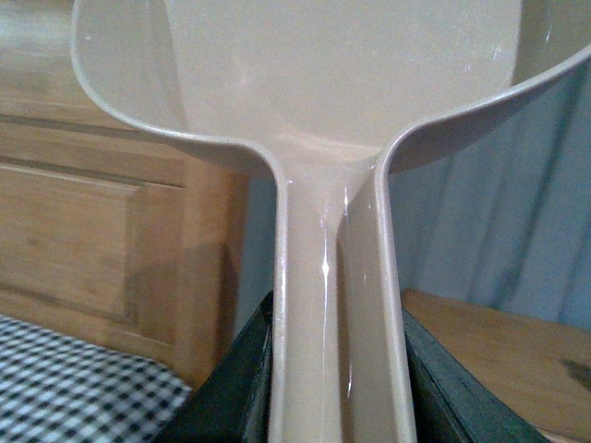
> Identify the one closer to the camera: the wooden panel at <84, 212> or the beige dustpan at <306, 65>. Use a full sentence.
Between the beige dustpan at <306, 65> and the wooden panel at <84, 212>, the nearer to the camera turns out to be the beige dustpan.
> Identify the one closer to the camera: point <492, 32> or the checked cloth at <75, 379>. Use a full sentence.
Between the checked cloth at <75, 379> and point <492, 32>, the nearer to the camera turns out to be point <492, 32>.
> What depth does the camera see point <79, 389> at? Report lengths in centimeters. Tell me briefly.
The distance from the camera to point <79, 389> is 42.3 cm.
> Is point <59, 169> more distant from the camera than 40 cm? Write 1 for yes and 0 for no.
1
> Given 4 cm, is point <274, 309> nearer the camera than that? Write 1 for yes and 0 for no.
0
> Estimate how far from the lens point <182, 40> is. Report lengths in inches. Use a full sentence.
From the viewpoint of this photo, point <182, 40> is 8.2 in away.
